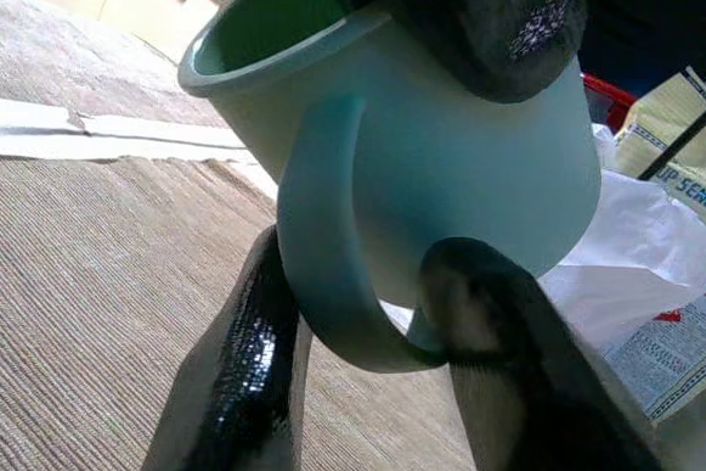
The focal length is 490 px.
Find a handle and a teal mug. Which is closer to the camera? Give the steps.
Handle: at (326, 273), depth ≈ 7.2 cm
Teal mug: at (434, 175), depth ≈ 9.3 cm
Comparison: 7.2 < 9.3
Closer to the camera: handle
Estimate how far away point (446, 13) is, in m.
0.07
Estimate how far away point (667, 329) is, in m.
0.29
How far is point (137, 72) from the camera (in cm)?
35.9
